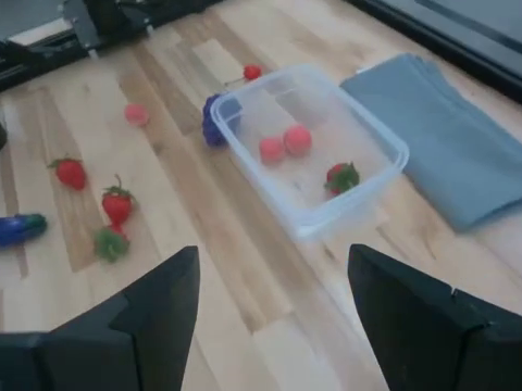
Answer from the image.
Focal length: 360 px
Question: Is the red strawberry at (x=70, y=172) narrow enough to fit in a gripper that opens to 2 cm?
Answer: No

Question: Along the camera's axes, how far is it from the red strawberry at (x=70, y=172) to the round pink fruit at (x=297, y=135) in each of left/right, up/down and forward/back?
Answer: 26.8 cm to the right, 4.0 cm up, 2.0 cm back

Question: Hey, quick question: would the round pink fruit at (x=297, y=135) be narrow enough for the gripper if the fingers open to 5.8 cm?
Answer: Yes

